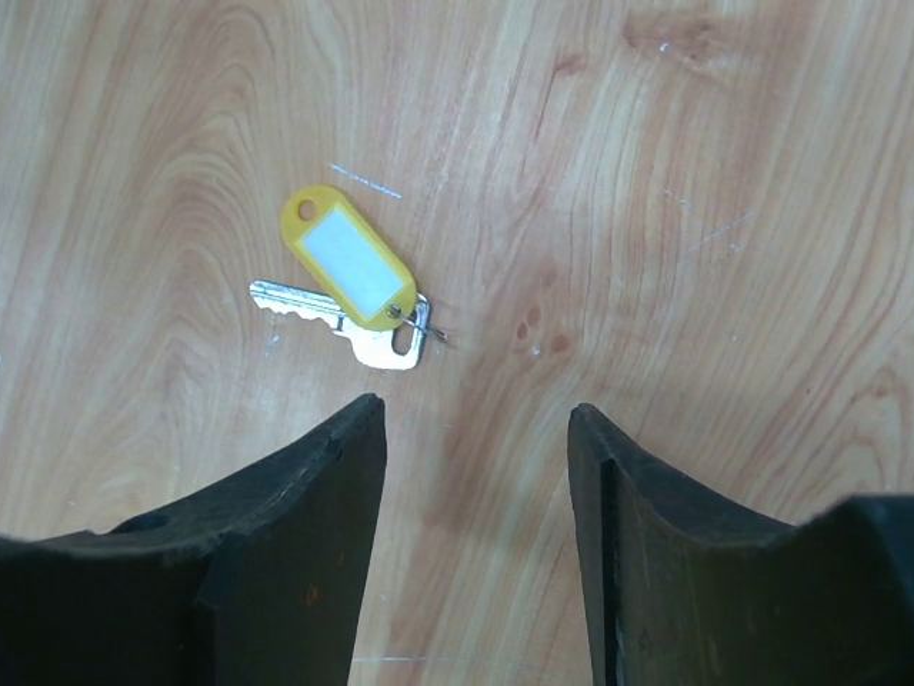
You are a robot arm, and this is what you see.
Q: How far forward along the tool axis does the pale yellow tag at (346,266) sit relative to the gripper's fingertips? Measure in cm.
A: 4.6cm
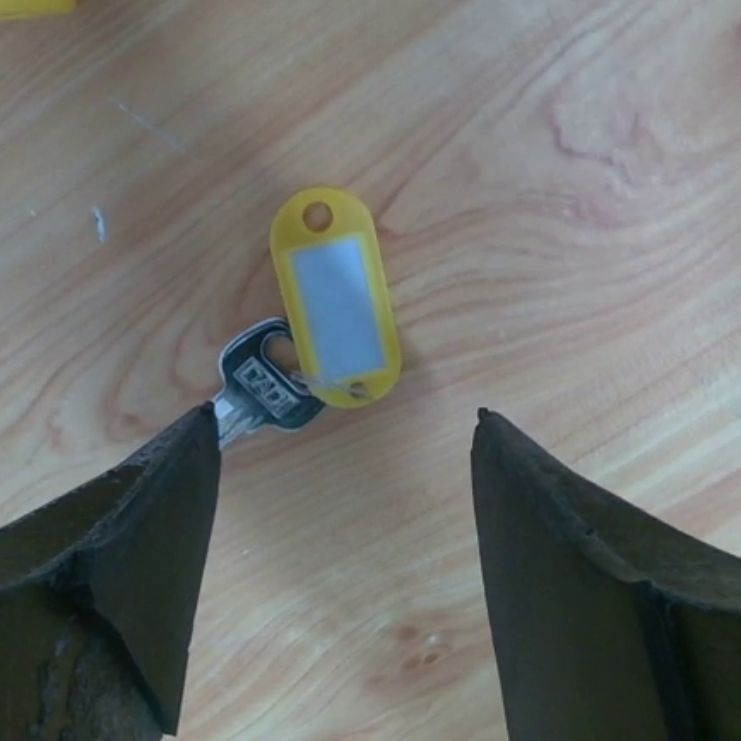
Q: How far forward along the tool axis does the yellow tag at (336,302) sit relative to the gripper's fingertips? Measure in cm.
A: 2.3cm
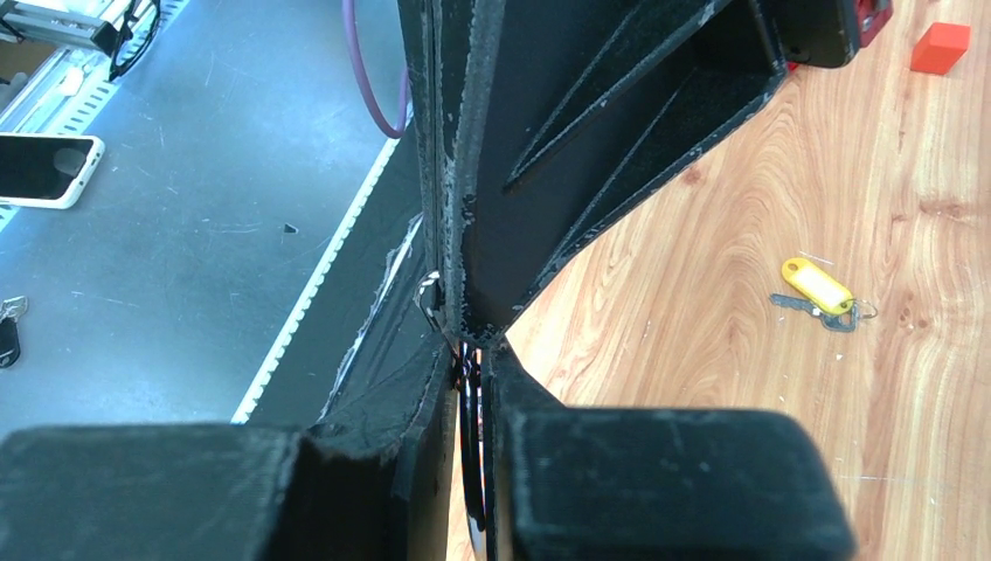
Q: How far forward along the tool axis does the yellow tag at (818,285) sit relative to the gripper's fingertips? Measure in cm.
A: 13.1cm
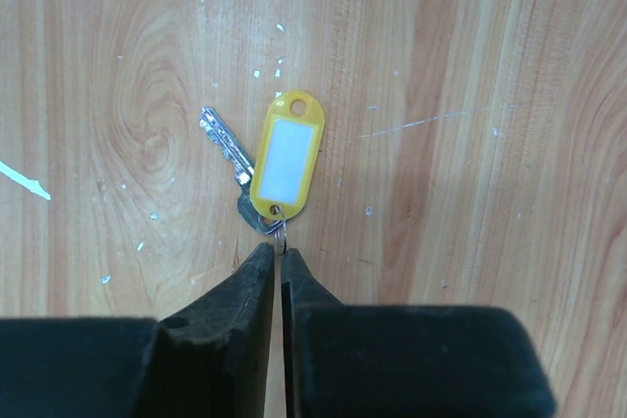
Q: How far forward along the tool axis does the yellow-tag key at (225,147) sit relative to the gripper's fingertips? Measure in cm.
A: 2.7cm
